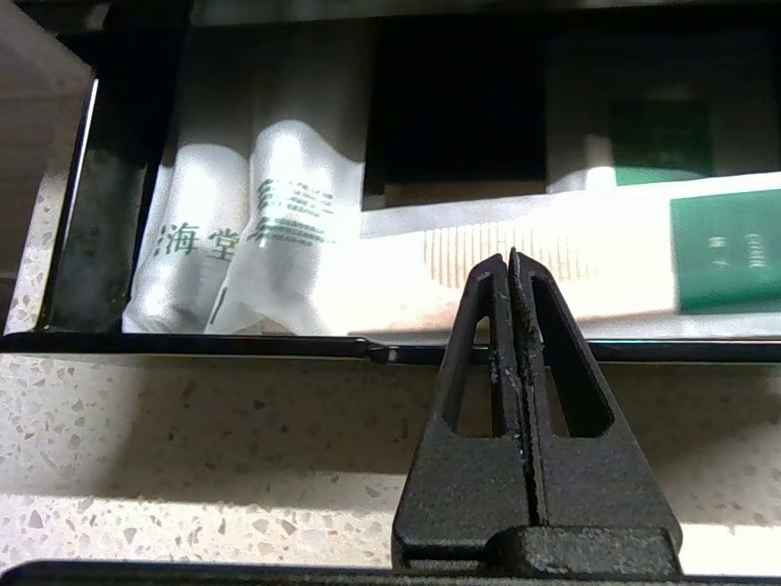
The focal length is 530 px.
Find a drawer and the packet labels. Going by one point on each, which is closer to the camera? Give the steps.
Drawer: at (455, 106), depth ≈ 16.0 cm
Packet labels: at (740, 247), depth ≈ 12.0 cm
Depths: 12.0 < 16.0
Closer to the camera: packet labels
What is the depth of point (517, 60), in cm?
15.5
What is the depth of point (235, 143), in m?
0.151
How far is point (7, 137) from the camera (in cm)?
23.5
